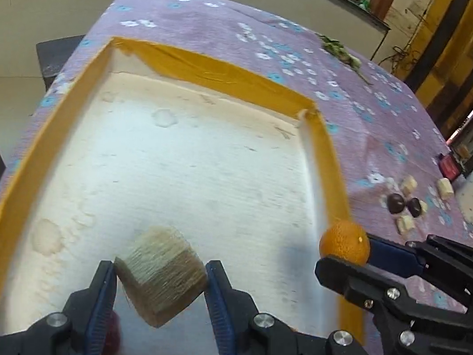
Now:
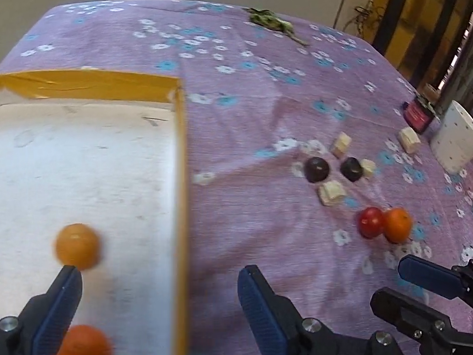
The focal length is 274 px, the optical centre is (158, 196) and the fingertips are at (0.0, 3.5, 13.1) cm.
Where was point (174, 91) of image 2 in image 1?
[306, 111]
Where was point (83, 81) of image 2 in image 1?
[224, 74]
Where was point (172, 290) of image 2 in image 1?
[323, 293]
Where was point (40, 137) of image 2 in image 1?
[182, 121]
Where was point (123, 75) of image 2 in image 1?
[266, 81]
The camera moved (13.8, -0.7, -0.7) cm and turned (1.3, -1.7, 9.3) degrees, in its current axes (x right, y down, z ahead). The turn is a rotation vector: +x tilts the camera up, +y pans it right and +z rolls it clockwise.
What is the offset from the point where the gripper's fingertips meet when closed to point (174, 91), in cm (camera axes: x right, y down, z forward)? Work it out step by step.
Match in image 1: (306, 111)
Lens distortion: too large to triangulate
Depth: about 26.7 cm
Right of the camera: about 1.6 cm
Down from the camera: about -10.8 cm
Offset = (right, down, depth) - fingertips = (1.6, -10.8, 26.7) - (0.0, 3.5, 13.1) = (1.6, -14.3, 13.6) cm
Between the fingers? no
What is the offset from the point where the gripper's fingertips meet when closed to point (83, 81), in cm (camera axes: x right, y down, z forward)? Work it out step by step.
Match in image 1: (224, 74)
Lens distortion: too large to triangulate
Depth: about 26.4 cm
Right of the camera: about -7.9 cm
Down from the camera: about -12.2 cm
Offset = (right, down, depth) - fingertips = (-7.9, -12.2, 26.4) - (0.0, 3.5, 13.1) = (-7.9, -15.7, 13.3) cm
Between the fingers? no
